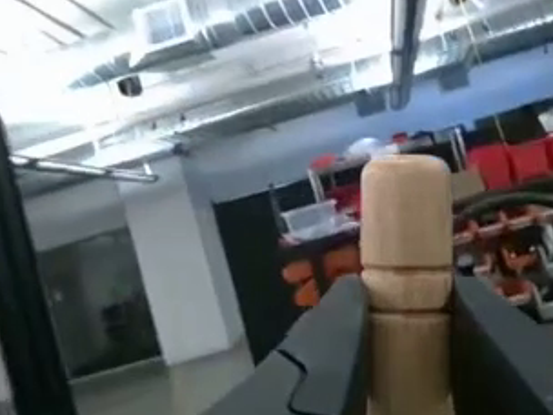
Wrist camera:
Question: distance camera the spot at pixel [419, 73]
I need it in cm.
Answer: 477.0 centimetres

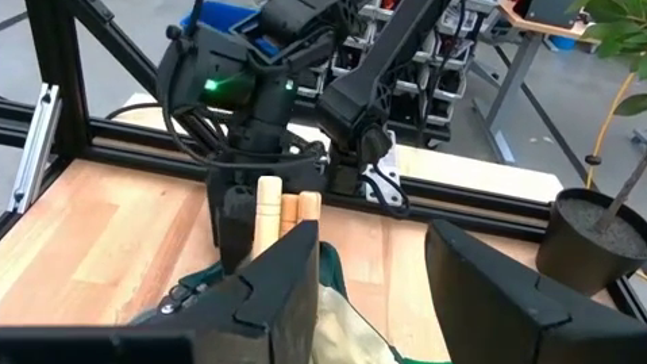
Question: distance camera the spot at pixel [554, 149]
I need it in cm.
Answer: 262.0 centimetres

